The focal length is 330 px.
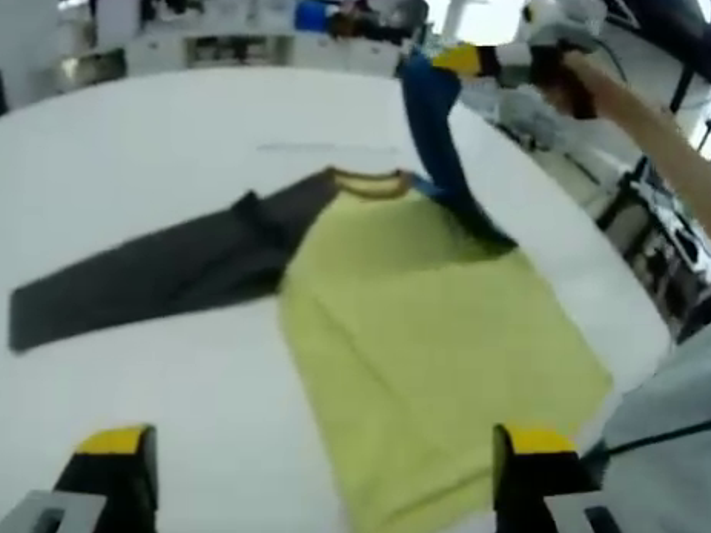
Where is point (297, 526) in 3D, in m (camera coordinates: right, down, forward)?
(-0.035, 0.176, 0.167)

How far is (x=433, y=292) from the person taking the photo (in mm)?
345

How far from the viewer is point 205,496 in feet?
0.538

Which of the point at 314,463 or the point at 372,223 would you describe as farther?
the point at 372,223

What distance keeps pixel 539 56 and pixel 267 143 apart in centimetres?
42.6

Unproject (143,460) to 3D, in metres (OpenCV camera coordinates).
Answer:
(-0.060, 0.056, 0.067)

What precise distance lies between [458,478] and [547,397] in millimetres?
145

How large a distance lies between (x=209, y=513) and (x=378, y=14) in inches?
198.51

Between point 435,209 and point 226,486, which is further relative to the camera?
point 435,209

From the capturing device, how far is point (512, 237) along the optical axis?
0.478 m

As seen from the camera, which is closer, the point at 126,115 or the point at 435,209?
the point at 435,209

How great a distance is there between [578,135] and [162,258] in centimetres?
529.6

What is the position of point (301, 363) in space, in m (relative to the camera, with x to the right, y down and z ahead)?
(-0.043, 0.079, 0.257)

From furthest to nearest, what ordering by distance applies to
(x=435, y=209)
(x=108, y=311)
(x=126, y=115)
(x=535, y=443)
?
(x=126, y=115)
(x=435, y=209)
(x=108, y=311)
(x=535, y=443)

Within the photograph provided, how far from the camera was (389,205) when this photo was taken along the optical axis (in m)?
0.439

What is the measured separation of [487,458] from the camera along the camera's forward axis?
229mm

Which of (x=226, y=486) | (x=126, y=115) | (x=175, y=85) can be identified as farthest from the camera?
(x=175, y=85)

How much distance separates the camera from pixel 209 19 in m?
1.609

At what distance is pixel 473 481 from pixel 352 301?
200mm

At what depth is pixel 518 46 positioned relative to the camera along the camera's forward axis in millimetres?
224

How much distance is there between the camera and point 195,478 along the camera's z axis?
0.562ft

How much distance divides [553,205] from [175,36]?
230.5 centimetres

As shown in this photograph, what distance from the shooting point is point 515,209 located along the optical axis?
0.550 metres
